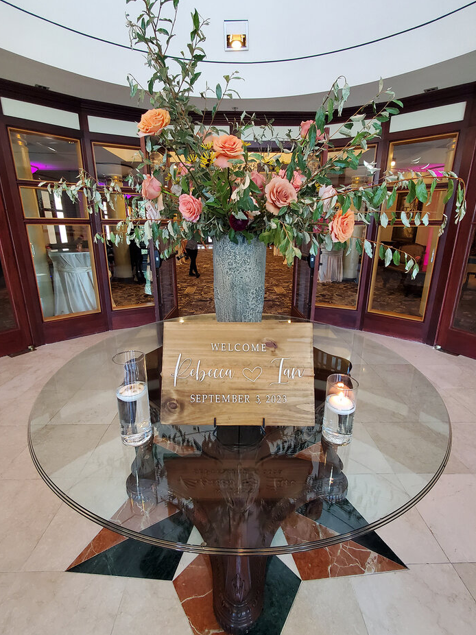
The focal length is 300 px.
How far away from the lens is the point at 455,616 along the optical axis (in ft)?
3.60

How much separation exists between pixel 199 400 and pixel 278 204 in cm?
60

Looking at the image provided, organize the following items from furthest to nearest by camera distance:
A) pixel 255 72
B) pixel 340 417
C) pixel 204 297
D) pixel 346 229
pixel 204 297, pixel 255 72, pixel 340 417, pixel 346 229

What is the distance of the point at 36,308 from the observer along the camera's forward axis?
3253 mm

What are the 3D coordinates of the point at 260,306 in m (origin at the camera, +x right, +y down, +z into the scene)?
(0.09, -0.04, 1.11)

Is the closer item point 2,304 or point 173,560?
point 173,560

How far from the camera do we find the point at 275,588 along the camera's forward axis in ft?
3.90

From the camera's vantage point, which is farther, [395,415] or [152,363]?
[152,363]

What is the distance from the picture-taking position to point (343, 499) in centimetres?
82

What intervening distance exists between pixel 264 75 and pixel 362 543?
346cm

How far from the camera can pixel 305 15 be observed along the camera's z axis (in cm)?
232

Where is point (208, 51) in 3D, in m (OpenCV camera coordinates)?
(-0.24, -2.27, 2.49)

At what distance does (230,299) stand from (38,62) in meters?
2.59

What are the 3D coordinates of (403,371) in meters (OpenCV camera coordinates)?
(0.82, 0.26, 1.47)

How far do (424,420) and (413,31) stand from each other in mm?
2736

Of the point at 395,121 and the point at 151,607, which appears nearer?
the point at 151,607

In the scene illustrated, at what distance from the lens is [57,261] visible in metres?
3.45

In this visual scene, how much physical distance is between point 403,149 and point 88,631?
14.2ft

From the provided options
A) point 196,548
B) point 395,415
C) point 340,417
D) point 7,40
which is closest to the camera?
point 196,548

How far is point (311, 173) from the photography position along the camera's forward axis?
879 mm

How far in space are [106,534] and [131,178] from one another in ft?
4.94

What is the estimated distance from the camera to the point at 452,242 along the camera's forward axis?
301 cm

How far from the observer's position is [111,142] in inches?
130
